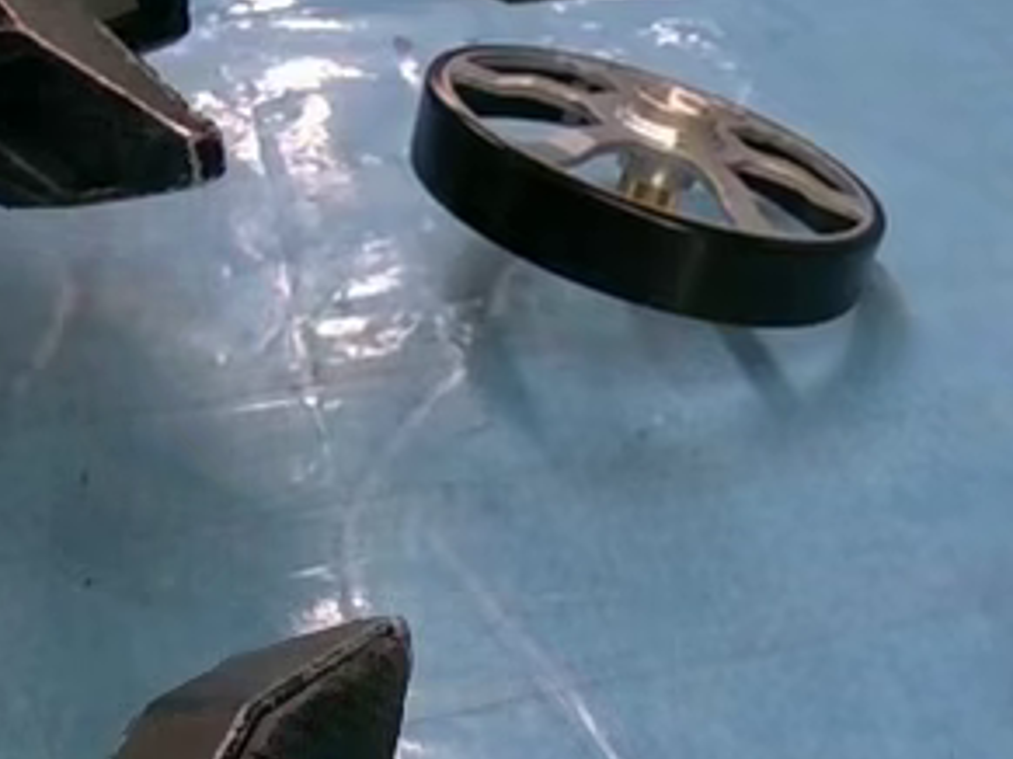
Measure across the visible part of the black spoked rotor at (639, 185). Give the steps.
Actual size ≈ 7.5 cm
Edge pixels: (423, 107), (864, 268)
Size in the image = sqrt((864 - 423)^2 + (268 - 107)^2) = 469 px
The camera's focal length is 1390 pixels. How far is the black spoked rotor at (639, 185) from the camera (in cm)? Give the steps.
Depth = focal length * actual size / size in the image = 1390 * 7.5 / 469 = 22.2 cm
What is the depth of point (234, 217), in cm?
26.2
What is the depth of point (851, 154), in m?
0.304
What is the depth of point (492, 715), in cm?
16.8
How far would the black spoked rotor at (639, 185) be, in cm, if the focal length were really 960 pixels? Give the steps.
Depth = focal length * actual size / size in the image = 960 * 7.5 / 469 = 15.4 cm
